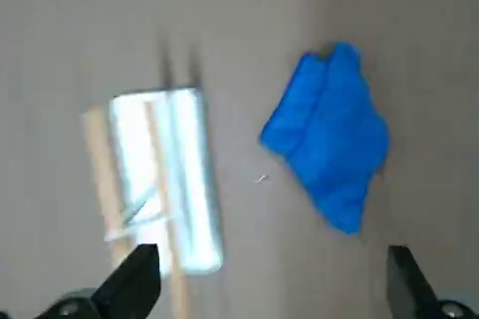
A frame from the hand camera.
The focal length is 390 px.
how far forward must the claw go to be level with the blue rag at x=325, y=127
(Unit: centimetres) 31.7 centimetres or so.
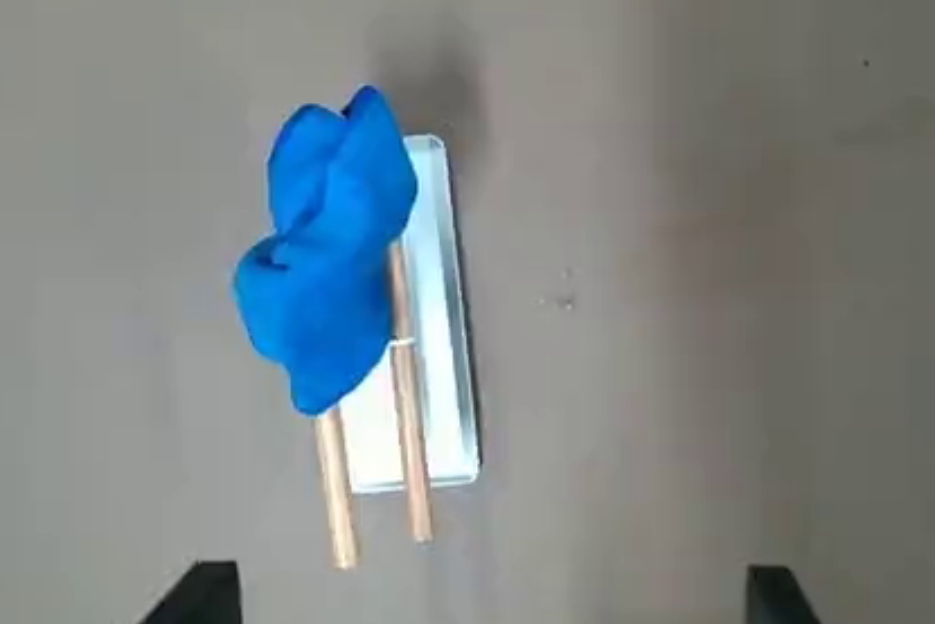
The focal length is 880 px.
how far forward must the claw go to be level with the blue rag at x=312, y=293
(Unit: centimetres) 27.7 centimetres or so.
